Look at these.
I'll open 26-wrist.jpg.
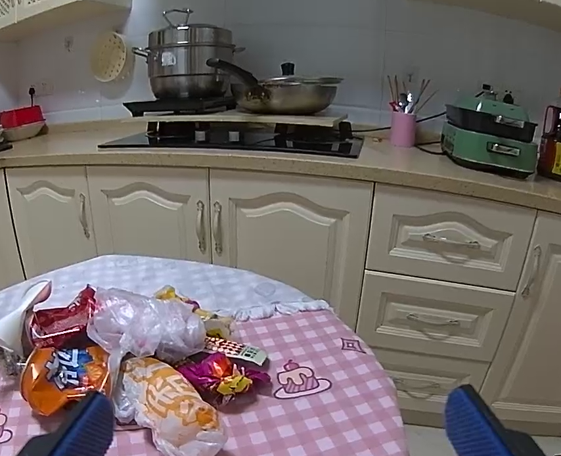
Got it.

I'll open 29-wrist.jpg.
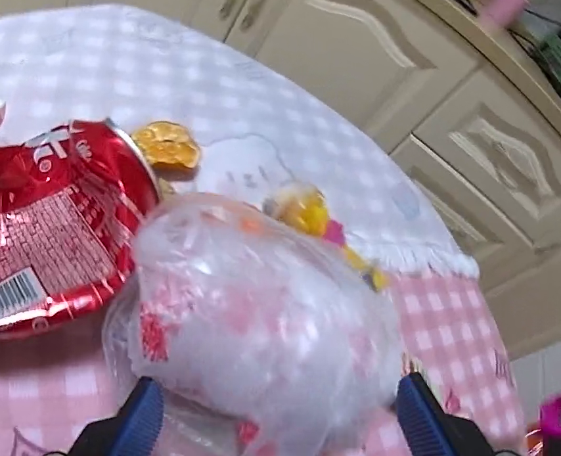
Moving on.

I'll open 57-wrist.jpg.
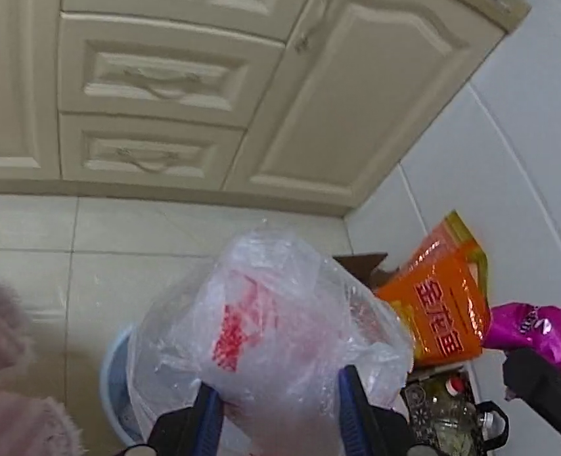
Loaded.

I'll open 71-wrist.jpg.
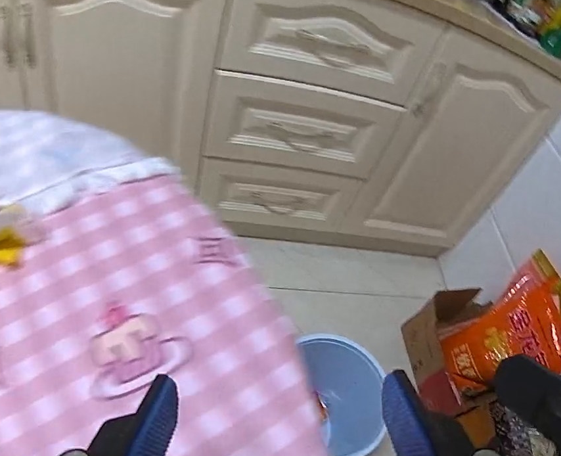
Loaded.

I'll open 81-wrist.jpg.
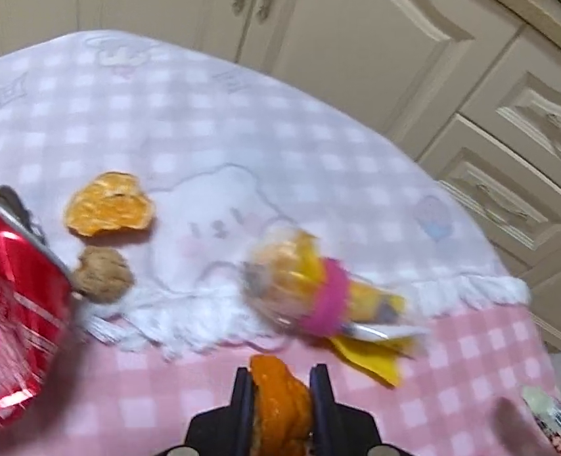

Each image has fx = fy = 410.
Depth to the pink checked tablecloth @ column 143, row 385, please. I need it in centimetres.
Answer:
14.5
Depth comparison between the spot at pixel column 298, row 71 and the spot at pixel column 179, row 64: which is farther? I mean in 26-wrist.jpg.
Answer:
spot at pixel column 298, row 71
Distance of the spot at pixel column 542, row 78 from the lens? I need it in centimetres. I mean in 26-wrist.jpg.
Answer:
116.8
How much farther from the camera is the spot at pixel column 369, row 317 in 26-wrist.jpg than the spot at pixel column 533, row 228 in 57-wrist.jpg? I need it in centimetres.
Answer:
38.3
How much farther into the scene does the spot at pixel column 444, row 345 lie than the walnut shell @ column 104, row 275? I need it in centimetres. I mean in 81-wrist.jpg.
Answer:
4.4
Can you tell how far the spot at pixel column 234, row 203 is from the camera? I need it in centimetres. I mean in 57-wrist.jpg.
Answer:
109.8
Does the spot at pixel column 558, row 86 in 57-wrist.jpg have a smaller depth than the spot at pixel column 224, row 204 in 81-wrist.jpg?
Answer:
No
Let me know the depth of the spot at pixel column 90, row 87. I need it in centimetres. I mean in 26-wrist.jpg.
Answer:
160.5
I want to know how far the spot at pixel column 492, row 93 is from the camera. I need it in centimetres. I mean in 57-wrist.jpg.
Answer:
74.0
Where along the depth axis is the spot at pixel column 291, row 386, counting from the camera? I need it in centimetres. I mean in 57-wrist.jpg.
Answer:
10.4
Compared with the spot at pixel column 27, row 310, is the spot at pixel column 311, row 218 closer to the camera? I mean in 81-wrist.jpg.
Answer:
No
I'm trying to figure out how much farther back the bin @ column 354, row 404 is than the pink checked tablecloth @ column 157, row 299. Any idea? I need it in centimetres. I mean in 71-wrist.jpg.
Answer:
57.1
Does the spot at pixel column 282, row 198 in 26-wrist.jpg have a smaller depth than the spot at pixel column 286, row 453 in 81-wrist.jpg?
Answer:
No
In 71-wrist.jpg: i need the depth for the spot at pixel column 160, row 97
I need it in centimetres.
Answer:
76.9
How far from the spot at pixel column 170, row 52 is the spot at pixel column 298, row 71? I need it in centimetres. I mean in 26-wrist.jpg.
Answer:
47.9
